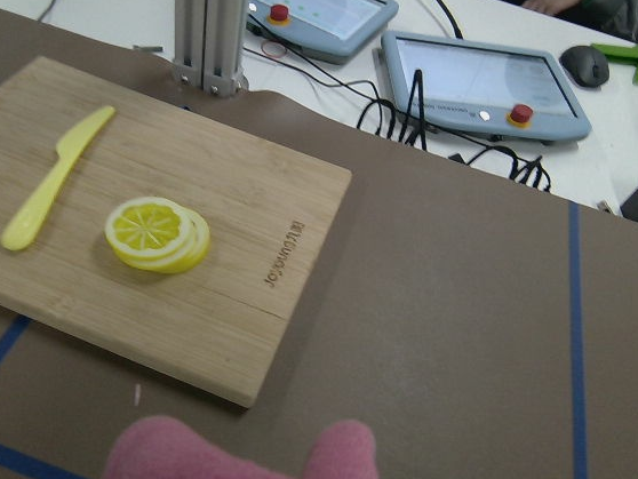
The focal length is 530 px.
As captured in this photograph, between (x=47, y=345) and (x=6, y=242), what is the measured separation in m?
0.081

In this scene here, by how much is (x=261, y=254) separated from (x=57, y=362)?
0.158 meters

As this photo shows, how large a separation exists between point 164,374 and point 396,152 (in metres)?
0.320

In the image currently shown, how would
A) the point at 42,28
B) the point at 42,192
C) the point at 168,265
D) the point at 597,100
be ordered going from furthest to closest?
the point at 597,100 > the point at 42,28 > the point at 42,192 > the point at 168,265

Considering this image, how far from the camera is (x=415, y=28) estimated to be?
92.3 cm

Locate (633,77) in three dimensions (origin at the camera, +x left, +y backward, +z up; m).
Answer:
(-0.571, -0.968, 0.295)

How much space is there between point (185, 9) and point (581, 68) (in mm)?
722

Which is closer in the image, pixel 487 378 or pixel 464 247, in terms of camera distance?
pixel 487 378

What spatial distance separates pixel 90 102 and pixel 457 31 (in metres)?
0.675

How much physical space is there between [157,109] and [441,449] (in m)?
0.376

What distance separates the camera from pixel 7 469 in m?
0.298

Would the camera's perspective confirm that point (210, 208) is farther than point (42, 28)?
No

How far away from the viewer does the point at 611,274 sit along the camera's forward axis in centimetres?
49.3

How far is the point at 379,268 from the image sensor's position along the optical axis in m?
0.443

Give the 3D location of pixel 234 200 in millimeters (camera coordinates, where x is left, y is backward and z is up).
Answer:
(70, -438, 32)

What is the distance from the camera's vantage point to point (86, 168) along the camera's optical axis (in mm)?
428

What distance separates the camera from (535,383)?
1.326 feet

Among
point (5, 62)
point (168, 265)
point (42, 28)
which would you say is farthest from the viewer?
point (42, 28)

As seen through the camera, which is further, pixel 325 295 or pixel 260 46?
pixel 260 46

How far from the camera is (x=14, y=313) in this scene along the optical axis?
0.357 m

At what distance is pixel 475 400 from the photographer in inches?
15.16

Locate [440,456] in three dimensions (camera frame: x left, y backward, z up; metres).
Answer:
(-0.080, -0.354, -0.144)

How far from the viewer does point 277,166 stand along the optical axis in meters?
0.474
